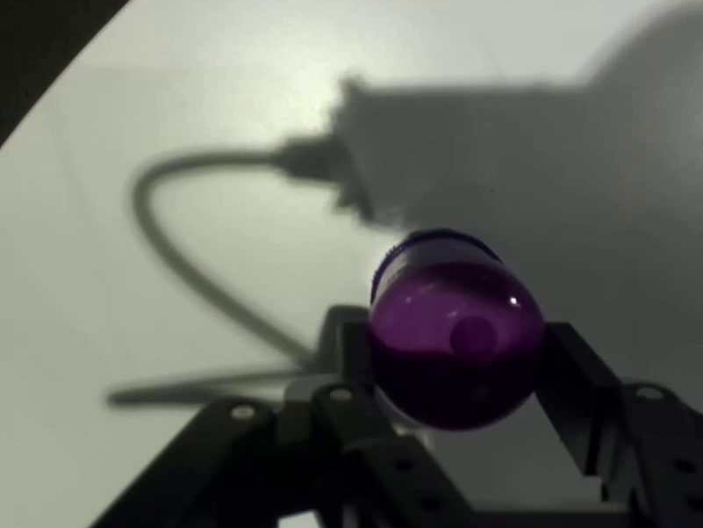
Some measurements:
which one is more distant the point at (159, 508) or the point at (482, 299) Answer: The point at (482, 299).
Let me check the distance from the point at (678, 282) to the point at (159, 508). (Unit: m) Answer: Roughly 0.178 meters.
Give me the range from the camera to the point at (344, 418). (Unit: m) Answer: Roughly 0.116 meters.
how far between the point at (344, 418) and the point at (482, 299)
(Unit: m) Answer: Roughly 0.053 meters.
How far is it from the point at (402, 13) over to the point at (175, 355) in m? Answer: Roughly 0.136 meters.
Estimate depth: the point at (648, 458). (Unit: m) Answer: Roughly 0.099 meters.
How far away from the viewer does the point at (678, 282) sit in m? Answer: Roughly 0.207 meters.
